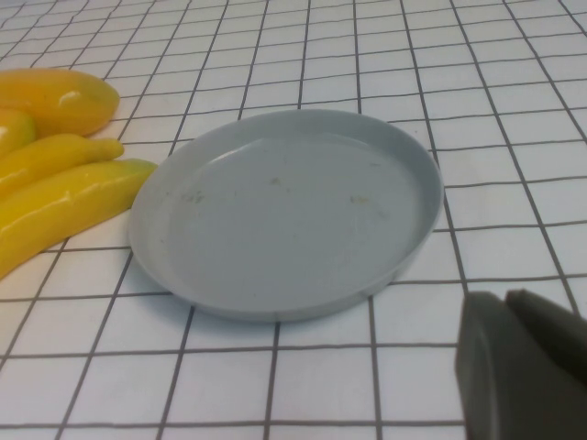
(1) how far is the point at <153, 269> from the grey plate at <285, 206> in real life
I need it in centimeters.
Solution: 9.0 centimeters
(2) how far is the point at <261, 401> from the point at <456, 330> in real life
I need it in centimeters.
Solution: 9.9 centimeters
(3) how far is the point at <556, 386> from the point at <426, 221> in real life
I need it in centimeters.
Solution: 23.8 centimeters
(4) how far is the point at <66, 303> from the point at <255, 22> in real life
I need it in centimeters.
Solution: 36.7 centimeters
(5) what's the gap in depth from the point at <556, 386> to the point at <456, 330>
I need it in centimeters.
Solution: 18.7 centimeters
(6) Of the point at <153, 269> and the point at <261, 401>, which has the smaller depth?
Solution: The point at <261, 401>
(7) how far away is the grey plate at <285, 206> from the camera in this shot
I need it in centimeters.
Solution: 34.6 centimeters
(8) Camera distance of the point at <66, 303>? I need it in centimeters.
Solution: 31.0 centimeters
